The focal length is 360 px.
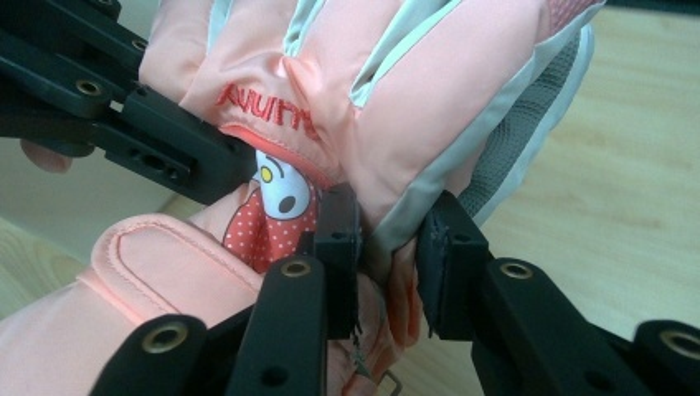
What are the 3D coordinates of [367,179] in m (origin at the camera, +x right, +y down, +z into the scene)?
(0.005, -0.005, 0.094)

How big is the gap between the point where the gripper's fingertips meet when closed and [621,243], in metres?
0.20

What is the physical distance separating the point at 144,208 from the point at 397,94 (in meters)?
0.27

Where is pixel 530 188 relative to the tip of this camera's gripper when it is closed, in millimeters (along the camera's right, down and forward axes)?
(121, -13, 143)

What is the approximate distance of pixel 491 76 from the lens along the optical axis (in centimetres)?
7.4

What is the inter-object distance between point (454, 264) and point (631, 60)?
0.36 meters

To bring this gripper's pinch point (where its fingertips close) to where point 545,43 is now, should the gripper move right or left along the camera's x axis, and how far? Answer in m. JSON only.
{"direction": "right", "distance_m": 0.031}

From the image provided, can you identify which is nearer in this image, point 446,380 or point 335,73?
point 335,73

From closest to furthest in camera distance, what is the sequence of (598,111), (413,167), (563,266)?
(413,167) < (563,266) < (598,111)

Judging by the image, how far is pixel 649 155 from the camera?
25.7cm

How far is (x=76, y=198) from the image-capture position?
0.779 feet

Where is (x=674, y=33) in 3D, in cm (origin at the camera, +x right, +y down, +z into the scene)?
(29.7, -15.0, 32.6)

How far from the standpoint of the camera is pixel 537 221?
241mm

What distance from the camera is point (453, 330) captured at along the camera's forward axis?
8.1cm

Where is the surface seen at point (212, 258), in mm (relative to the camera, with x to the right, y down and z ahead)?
(-35, 15, 90)

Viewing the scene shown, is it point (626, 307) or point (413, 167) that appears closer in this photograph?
point (413, 167)

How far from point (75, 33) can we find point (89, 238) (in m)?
0.20

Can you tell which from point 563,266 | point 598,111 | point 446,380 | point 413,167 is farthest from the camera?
point 598,111

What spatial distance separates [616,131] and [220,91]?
0.988 feet

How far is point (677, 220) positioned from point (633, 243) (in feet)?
0.11

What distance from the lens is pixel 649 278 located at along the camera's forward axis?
210 mm

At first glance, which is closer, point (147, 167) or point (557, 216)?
point (147, 167)

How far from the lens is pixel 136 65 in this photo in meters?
0.11

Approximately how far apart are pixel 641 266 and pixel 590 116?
0.13 m

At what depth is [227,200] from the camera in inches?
3.66

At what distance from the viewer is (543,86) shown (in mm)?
113

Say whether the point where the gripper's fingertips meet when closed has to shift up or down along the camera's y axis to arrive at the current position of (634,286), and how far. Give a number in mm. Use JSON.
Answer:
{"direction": "down", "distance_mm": 45}
